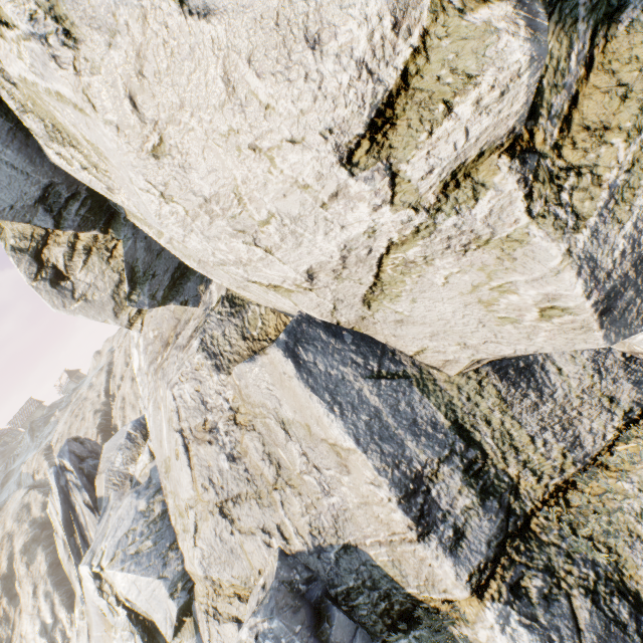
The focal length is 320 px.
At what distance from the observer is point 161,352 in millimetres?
10875

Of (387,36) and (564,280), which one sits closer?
(387,36)

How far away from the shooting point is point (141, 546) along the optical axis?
33.1ft

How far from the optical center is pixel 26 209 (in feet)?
23.2

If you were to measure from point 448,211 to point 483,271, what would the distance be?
0.91 m

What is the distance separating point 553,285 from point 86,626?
25444 millimetres

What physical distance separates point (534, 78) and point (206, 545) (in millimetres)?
10724

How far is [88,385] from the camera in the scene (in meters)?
40.3

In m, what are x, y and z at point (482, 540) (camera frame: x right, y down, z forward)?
(2.59, 3.51, 5.16)

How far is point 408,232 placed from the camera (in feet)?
11.4

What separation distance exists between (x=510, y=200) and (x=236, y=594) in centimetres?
1038

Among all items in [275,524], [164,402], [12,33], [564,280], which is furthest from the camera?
[164,402]

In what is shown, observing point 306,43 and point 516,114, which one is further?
point 306,43

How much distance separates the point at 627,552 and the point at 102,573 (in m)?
13.9

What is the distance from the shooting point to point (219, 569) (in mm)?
8203

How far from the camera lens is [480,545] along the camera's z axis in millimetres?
5156

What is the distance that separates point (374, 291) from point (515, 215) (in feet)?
7.57

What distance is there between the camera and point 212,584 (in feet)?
28.1

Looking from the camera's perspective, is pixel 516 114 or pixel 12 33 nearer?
pixel 516 114

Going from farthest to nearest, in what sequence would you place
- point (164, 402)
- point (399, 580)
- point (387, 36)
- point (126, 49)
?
point (164, 402), point (399, 580), point (126, 49), point (387, 36)

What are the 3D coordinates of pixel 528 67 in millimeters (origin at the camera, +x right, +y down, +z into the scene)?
(1287, -1574, 1995)

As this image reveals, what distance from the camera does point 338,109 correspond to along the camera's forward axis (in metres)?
2.76

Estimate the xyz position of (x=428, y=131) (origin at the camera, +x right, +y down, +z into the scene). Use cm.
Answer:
(88, -157, 265)
